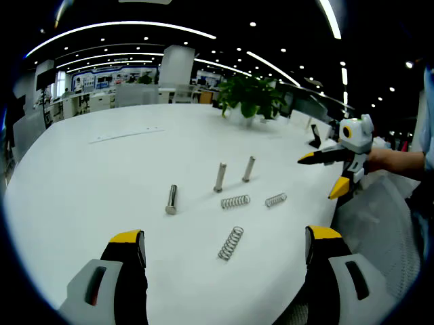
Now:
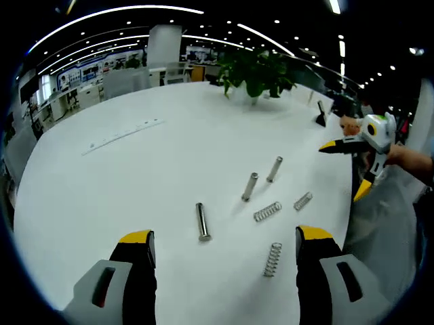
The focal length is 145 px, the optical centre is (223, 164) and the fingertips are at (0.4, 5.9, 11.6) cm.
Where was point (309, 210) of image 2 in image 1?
[281, 209]
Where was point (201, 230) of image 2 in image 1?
[168, 203]
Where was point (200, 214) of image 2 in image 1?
[171, 192]
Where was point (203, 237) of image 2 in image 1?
[168, 208]
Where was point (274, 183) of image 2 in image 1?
[250, 183]
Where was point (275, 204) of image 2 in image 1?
[244, 196]
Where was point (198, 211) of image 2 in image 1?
[171, 190]
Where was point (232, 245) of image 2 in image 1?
[195, 223]
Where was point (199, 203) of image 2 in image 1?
[173, 185]
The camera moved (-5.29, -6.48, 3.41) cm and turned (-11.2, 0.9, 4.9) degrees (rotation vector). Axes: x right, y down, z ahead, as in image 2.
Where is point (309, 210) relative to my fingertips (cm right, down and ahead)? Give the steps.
Match in image 1: (281, 209)
Lens distortion: too large to triangulate
Depth by eye ≈ 23.9 cm
Right of the camera ≈ 17.1 cm
Down from the camera ≈ 9.0 cm
Offset = (right, down, depth) − fingertips = (17.1, 9.0, 23.9) − (0.4, 5.9, 11.6) = (16.7, 3.1, 12.3) cm
Would the fingertips close on that exact spot? no
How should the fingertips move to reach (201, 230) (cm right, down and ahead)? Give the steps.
Match in image 1: (168, 203)
Lens distortion: small
Corrected for the turn = (168, 203) rotated by (11.2, -0.9, -4.9) degrees = (170, 178)
Parallax in y = 178 − 230 = -52 px
Pixels from centre = 178 − 164 = 14 px
Depth = (focal length × move down − pixels from centre × move ahead) ÷ parallax = (145 × (-6.48) − 14 × 3.41) ÷ (-52) = (-939.6 − 47.74) ÷ (-52) = -987.34 ÷ (-52) = 19.0 cm
Right of the camera ≈ -3.2 cm
Down from the camera ≈ 9.4 cm
Offset = (right, down, depth) − fingertips = (-3.2, 9.4, 19.0) − (0.4, 5.9, 11.6) = (-3.6, 3.5, 7.4) cm
Would the fingertips close on that exact spot? no
